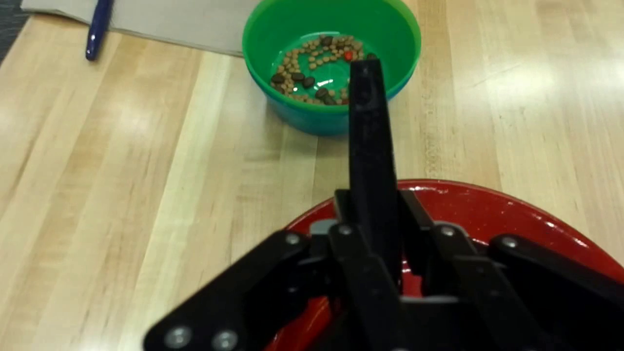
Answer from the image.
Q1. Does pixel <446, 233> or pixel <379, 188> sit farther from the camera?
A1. pixel <379, 188>

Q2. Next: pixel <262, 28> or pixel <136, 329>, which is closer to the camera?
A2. pixel <136, 329>

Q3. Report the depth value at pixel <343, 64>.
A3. approx. 28.6 cm

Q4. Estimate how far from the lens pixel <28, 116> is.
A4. approx. 28.7 cm

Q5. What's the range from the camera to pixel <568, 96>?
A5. approx. 28.3 cm

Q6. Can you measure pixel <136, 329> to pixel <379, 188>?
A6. approx. 17.7 cm

